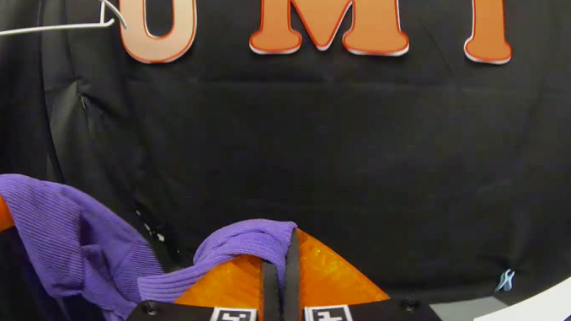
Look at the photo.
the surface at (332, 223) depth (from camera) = 780 millimetres
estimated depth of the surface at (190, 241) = 941 millimetres
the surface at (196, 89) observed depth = 672 millimetres
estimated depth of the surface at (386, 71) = 577 millimetres
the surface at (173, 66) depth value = 651 millimetres
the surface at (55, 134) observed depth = 639 millimetres
